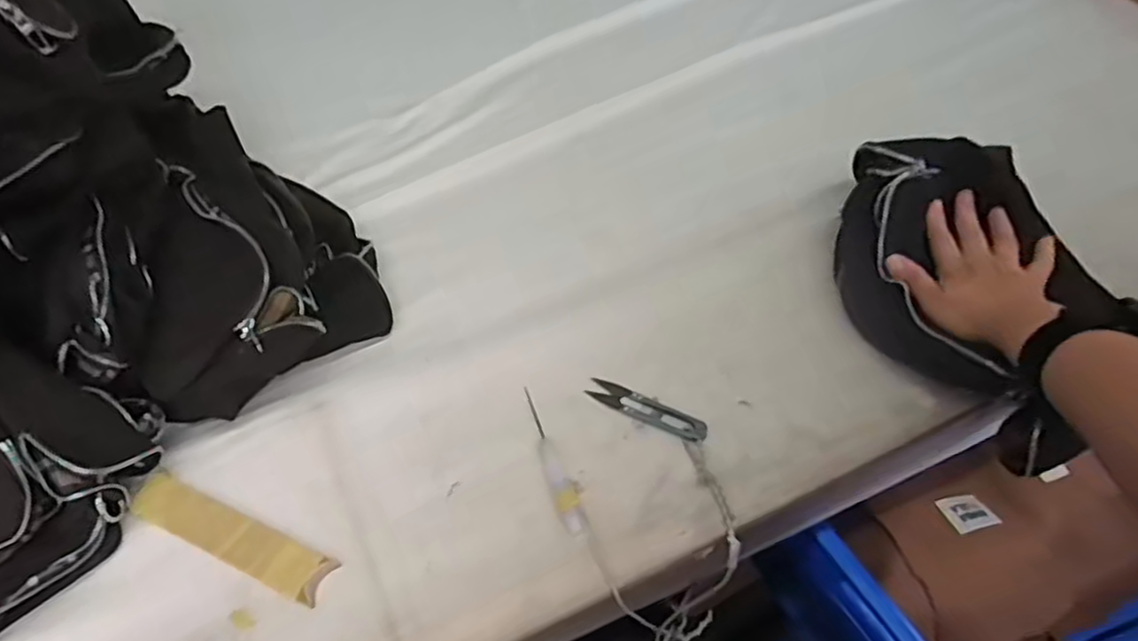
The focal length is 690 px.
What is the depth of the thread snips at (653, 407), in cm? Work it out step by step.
Opposite edges: (586, 390), (704, 440)
True size ≈ 10.5 cm
Apparent size = √((704 − 586)² + (440 − 390)²) = 128 px
Depth = focal length × true size / apparent size = 690 × 10.5 / 128 = 56.6 cm
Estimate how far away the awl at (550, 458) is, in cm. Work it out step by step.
Opposite edges: (526, 388), (580, 535)
True size ≈ 12.3 cm
Apparent size = √((580 − 526)² + (535 − 388)²) = 157 px
Depth = focal length × true size / apparent size = 690 × 12.3 / 157 = 54.1 cm
